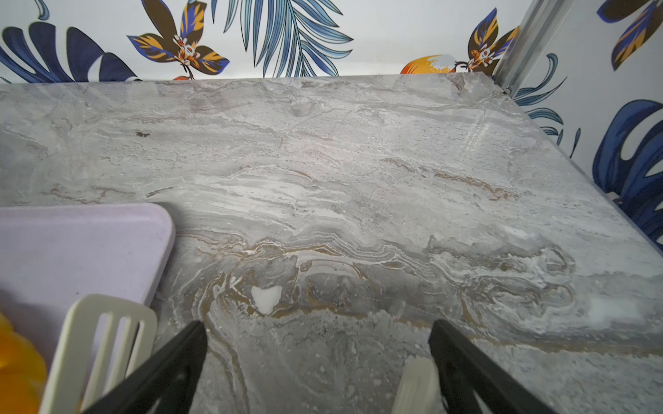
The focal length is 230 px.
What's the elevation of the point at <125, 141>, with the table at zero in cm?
0.0 centimeters.
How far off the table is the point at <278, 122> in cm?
0.0 centimeters.
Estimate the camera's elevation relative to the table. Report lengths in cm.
15.6 centimeters.
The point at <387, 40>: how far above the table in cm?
2.9 centimeters.
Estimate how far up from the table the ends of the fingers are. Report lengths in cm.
5.0 centimeters.
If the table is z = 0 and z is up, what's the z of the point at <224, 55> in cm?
1.5 centimeters.
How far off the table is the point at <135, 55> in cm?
1.9 centimeters.
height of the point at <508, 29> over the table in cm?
3.6 centimeters.
